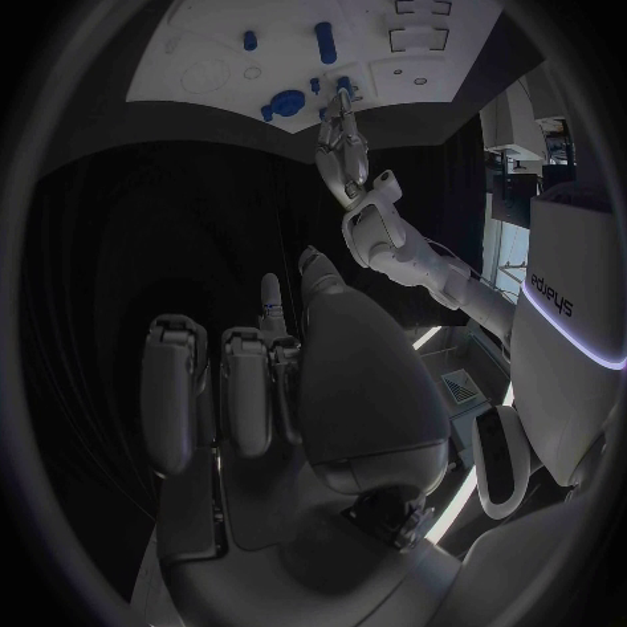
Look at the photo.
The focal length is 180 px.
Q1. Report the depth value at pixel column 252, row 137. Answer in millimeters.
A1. 340 mm

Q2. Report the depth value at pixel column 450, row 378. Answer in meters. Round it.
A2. 2.27 m

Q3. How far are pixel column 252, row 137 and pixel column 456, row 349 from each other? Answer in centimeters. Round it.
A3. 362 cm

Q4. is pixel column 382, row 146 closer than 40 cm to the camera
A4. No

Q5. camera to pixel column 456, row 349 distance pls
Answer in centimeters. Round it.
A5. 257 cm

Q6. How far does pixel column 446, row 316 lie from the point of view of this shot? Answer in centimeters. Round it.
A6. 136 cm

